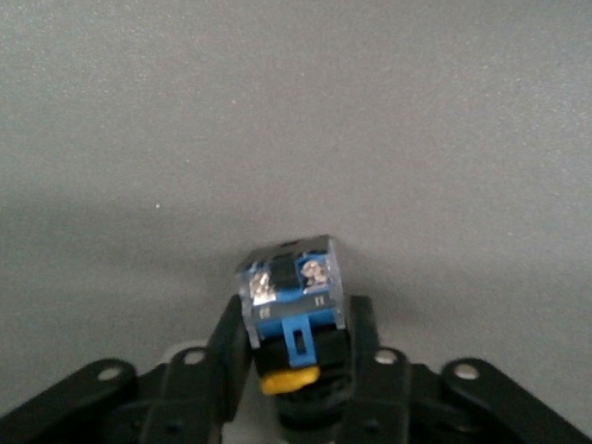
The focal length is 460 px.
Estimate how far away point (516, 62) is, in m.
0.173
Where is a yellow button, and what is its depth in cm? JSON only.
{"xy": [279, 381], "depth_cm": 13.7}
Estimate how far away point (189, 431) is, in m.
0.086
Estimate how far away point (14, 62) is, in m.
0.169
